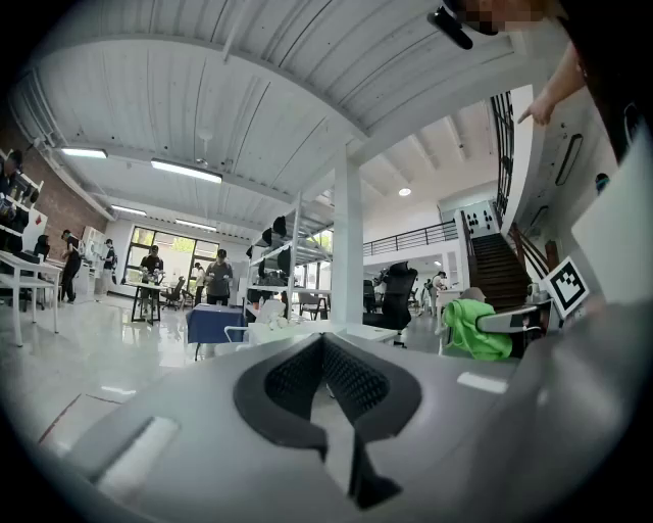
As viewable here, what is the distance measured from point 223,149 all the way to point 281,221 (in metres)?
1.604

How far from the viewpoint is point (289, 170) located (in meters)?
2.369

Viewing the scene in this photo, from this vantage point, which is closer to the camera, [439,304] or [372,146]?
[372,146]

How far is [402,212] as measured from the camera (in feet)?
21.942

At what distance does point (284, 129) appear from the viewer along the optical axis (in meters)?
1.611

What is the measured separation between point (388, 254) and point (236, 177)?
696.3 centimetres

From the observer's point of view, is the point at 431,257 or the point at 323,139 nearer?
the point at 323,139

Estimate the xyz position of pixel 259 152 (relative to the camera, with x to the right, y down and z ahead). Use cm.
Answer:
(-93.0, -158.9, 196.4)

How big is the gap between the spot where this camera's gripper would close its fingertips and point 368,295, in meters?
4.067

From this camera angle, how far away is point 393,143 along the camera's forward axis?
58.67 inches

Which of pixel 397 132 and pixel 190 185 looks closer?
pixel 397 132

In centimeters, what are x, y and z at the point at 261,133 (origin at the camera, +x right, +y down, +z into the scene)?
(-79.4, -166.2, 164.1)

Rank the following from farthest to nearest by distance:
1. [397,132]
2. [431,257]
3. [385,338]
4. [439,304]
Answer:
[431,257] > [439,304] > [397,132] > [385,338]

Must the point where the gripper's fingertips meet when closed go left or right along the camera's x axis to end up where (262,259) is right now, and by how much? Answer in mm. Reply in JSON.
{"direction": "left", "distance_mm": 840}

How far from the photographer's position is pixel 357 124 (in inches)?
55.71

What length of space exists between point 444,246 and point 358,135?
6110 millimetres

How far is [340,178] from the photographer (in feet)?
5.798

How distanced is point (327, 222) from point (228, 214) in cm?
330.4

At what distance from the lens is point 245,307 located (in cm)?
273.8

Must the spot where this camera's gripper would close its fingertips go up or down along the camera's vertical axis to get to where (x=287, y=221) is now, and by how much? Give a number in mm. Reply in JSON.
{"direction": "up", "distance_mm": 515}

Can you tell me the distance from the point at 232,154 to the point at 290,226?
1542 mm

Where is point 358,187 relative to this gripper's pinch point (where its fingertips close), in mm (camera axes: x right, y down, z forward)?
(449, -919, 1650)

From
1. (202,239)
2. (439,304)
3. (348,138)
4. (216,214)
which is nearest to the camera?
(348,138)

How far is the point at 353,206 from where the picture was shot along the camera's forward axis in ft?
5.363

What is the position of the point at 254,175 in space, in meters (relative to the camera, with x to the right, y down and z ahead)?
(-1.195, -1.483, 2.435)

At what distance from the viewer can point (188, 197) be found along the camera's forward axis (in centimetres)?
283.2

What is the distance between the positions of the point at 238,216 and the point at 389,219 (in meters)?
6.385
